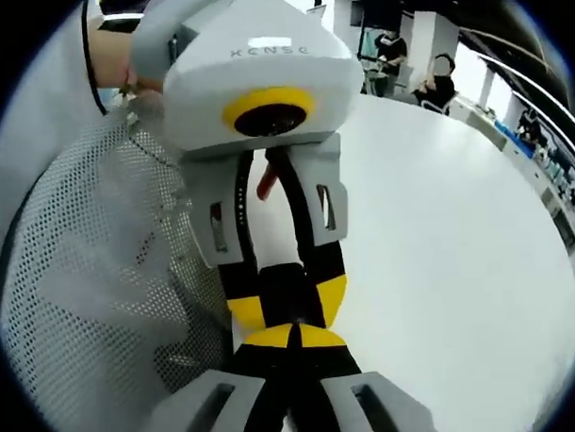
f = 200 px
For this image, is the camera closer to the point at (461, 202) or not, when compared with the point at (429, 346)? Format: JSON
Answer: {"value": false}
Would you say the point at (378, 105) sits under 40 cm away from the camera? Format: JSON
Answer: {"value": false}
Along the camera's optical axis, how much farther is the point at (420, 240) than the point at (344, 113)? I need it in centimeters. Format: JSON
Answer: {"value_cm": 12.6}
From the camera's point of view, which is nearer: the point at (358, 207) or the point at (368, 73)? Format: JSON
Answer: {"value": "point at (358, 207)"}
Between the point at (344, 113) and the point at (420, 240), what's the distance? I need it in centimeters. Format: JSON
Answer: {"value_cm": 19.3}
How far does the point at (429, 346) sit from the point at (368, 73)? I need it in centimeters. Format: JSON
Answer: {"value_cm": 222.8}
